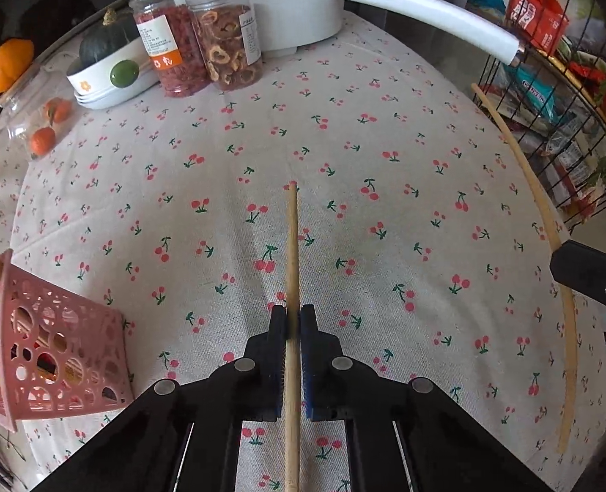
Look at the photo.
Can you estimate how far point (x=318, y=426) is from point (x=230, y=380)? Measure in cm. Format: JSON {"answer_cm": 8.3}
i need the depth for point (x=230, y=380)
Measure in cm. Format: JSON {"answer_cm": 6.8}
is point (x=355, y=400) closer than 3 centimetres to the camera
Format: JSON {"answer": false}
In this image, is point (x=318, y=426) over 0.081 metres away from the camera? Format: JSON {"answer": true}
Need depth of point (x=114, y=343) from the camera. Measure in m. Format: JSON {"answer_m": 0.125}
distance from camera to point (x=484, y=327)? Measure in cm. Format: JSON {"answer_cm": 13.4}
